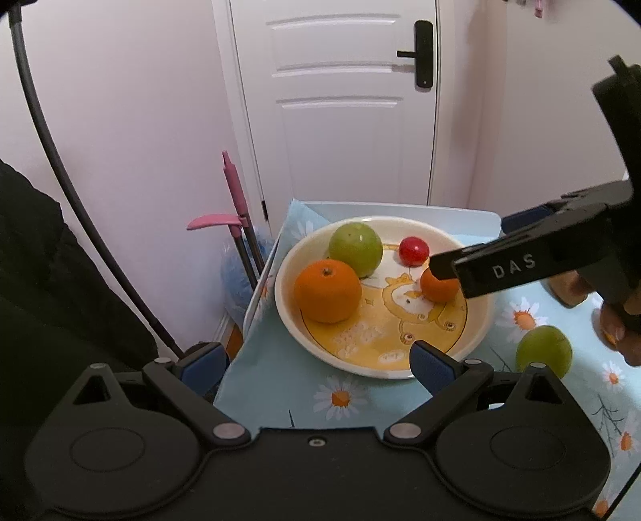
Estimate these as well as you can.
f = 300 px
Question: distance camera the spot at (512, 127)
I need it in inches. Say it as you would aloud.
Answer: twenty-seven inches

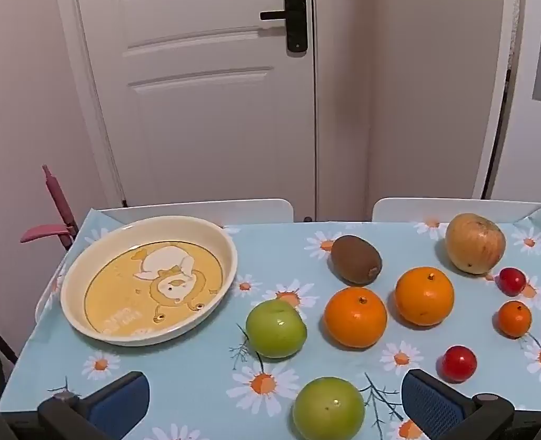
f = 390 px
Question: distance camera the spot at (31, 136)
I need it in inches. Say it as you would aloud.
Answer: thirty-nine inches

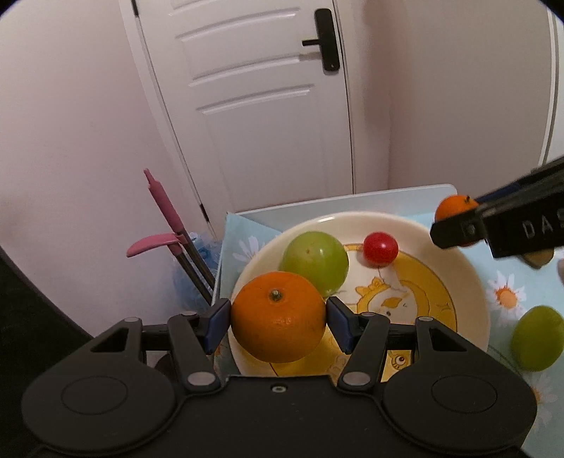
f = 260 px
Question: distance camera the spot at (69, 305)
I need it in inches. Say it as you would aloud.
Answer: eighteen inches

